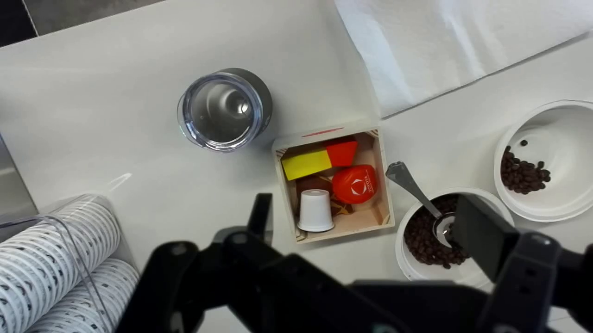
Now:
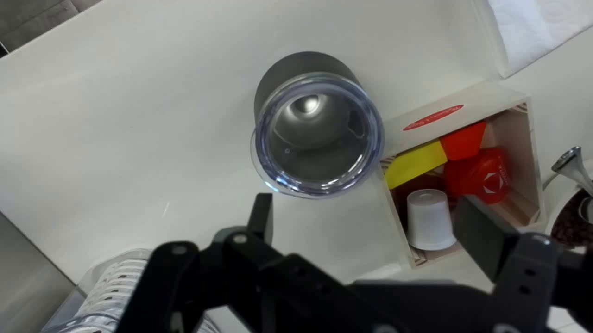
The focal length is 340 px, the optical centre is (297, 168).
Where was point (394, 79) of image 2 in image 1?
[304, 104]
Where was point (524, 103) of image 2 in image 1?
[376, 130]
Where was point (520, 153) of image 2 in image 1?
[379, 169]
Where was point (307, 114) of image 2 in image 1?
[237, 112]
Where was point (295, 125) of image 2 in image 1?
[222, 113]
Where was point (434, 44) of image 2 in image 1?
[334, 85]
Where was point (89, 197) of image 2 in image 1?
[71, 145]
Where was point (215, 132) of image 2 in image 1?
[174, 116]
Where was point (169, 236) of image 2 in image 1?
[123, 190]
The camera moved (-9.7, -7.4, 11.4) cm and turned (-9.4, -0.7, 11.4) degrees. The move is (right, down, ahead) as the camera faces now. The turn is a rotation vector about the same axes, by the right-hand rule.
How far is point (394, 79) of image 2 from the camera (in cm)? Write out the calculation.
Same point in image 1: (304, 104)
Lens distortion: small
Corrected for the turn = (304, 104) rotated by (9.4, 0.7, -11.4) degrees = (289, 44)
Parallax in x = 289 - 394 = -105 px
Pixels from centre = 289 - 297 = -8 px
Depth = (focal length * move right - pixels from centre * move ahead) / parallax = (340 * (-9.7) - (-8) * 11.4) / (-105) = (-3298 - (-91.2)) / (-105) = -3206.8 / (-105) = 30.5 cm
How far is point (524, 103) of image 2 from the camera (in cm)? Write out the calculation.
Same point in image 1: (376, 130)
Lens distortion: small
Corrected for the turn = (376, 130) rotated by (9.4, 0.7, -11.4) degrees = (368, 56)
Parallax in x = 368 - 524 = -156 px
Pixels from centre = 368 - 297 = 71 px
Depth = (focal length * move right - pixels from centre * move ahead) / parallax = (340 * (-9.7) - 71 * 11.4) / (-156) = (-3298 - 809.4) / (-156) = -4107.4 / (-156) = 26.3 cm
